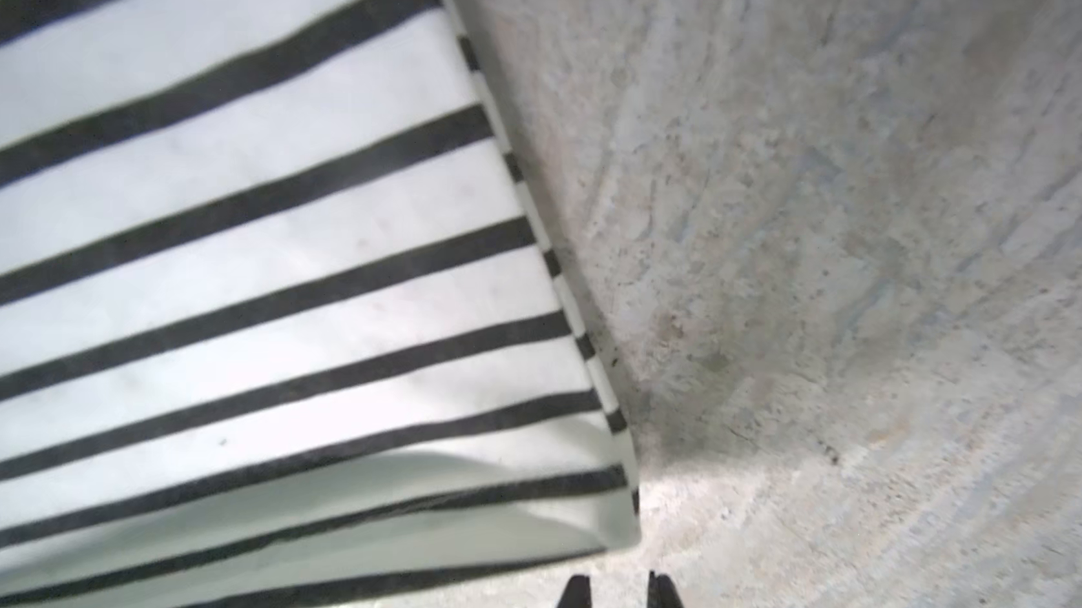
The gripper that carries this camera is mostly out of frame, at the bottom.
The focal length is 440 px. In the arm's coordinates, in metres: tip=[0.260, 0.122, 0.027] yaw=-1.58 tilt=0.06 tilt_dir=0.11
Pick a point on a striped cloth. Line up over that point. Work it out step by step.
Striped cloth: at (300, 406)
Going straight down, the gripper lands at: (609, 514)
Offset right in the image ≈ -0.072 m
Offset up in the image ≈ 0.034 m
Image right, in the arm's axes = (cos(yaw), sin(yaw)) = (cos(-1.58), sin(-1.58)) = (-0.009, -1.000)
Image up, in the arm's axes = (-sin(yaw), cos(yaw)) = (1.000, -0.009)
Move = offset right * image right + offset up * image up = -0.072 * (-0.009, -1.000) + 0.034 * (1.000, -0.009) = (0.035, 0.072) m
New position = tip + move = (0.260, 0.122) + (0.035, 0.072) = (0.295, 0.194) m
Length of the move = sqrt(0.035^2 + 0.072^2) = 0.080 m
Lined up before the move (within 0.02 m)? 0.080 >= 0.02, so no
